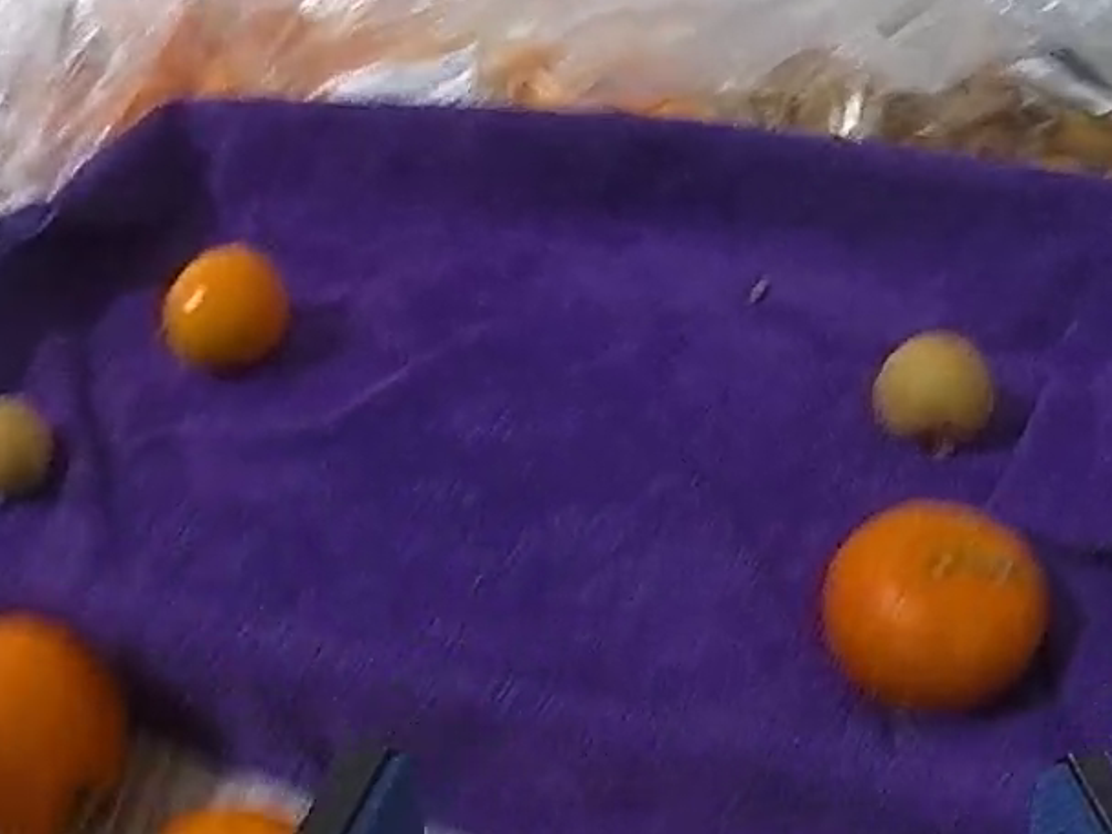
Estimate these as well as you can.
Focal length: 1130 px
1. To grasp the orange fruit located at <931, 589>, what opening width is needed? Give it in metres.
0.042 m
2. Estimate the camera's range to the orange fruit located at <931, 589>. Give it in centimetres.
19.9 cm
